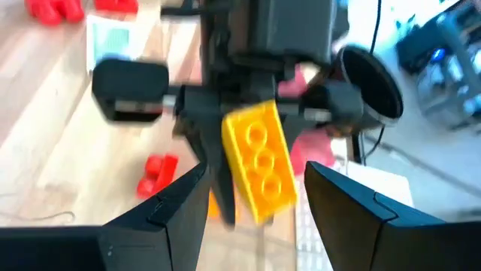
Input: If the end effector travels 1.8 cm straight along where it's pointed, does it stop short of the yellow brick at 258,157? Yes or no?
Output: Yes.
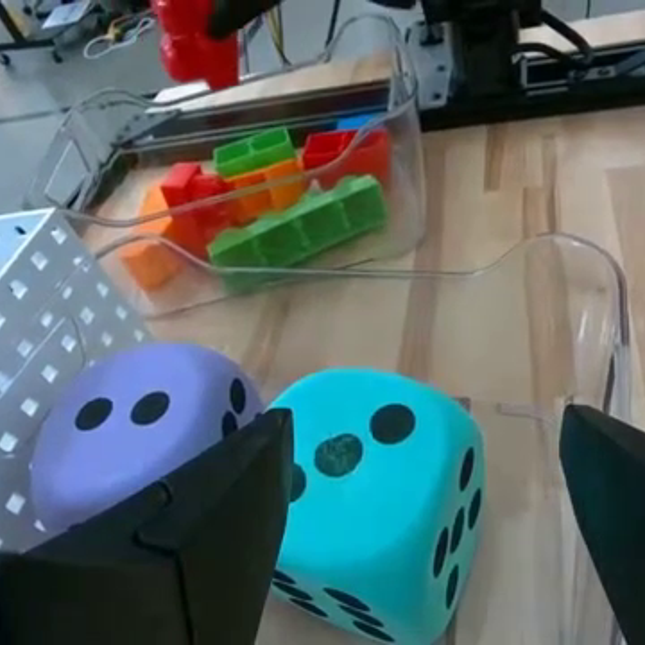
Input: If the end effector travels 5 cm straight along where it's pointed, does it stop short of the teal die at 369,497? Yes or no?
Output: Yes.
